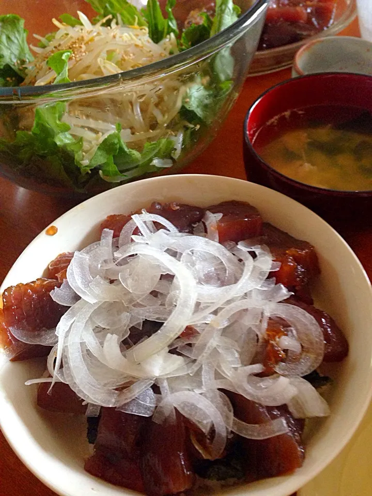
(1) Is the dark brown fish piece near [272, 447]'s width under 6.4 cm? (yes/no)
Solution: Yes.
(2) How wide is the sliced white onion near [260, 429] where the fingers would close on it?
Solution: About 0.6 cm.
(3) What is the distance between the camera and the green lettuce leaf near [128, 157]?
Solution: About 35.7 cm.
